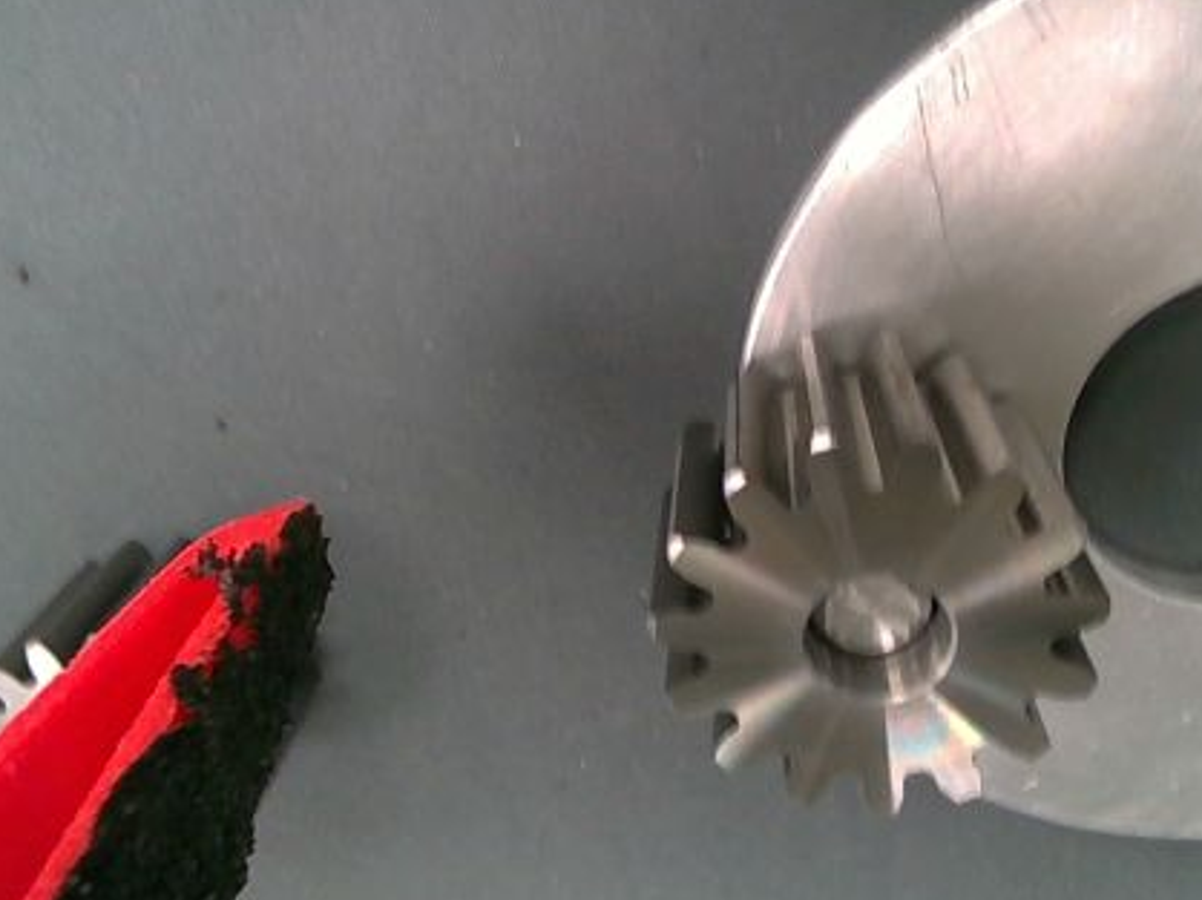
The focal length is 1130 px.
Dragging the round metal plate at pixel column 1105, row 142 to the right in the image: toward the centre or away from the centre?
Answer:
away from the centre
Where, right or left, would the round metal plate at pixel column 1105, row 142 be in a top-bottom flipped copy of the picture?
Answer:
right
